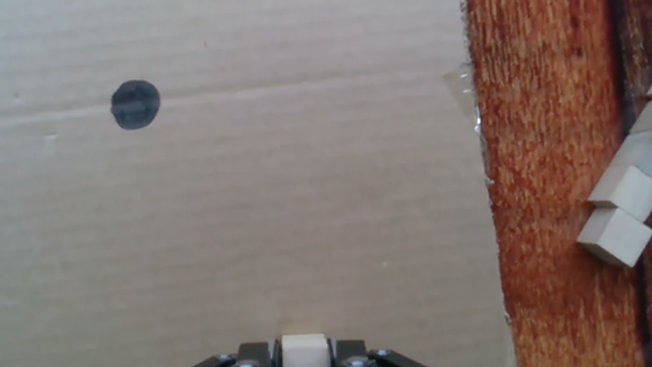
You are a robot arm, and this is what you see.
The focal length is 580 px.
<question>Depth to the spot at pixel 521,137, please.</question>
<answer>I'd estimate 0.284 metres.</answer>
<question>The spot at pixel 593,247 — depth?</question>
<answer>Looks like 0.273 metres.</answer>
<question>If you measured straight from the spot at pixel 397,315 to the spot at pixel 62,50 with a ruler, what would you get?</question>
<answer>Just about 0.193 metres.</answer>
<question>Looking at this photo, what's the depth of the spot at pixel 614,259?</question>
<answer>Roughly 0.274 metres from the viewpoint.</answer>
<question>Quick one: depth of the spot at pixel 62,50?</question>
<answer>About 0.257 metres from the camera.</answer>
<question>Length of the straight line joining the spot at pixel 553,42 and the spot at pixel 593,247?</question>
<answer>Approximately 0.099 metres.</answer>
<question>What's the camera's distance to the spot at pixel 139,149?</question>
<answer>Somewhere near 0.259 metres.</answer>
